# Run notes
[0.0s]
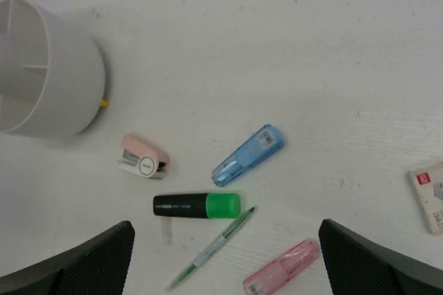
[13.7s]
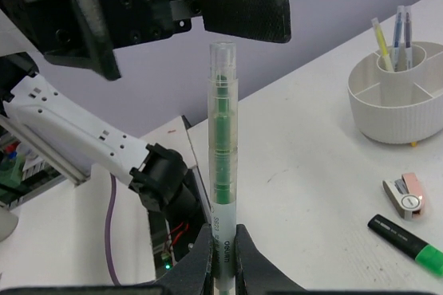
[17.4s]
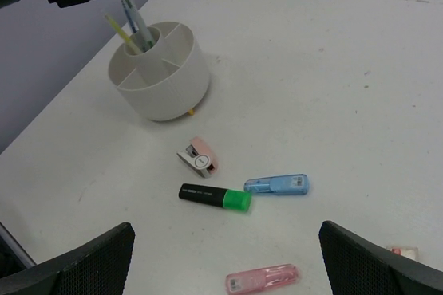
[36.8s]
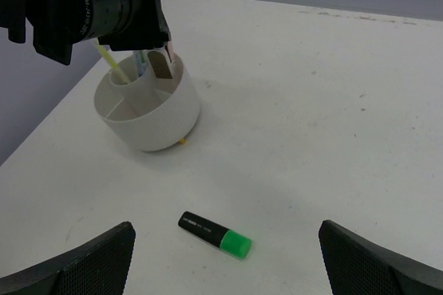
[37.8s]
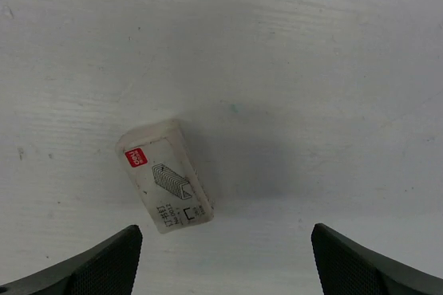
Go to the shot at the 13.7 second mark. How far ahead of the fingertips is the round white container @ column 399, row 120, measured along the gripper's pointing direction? Looks like 0.265 m.
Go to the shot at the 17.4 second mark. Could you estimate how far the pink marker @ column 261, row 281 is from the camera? Its depth is about 0.361 m.
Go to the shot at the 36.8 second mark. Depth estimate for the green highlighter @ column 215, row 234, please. Roughly 0.397 m.
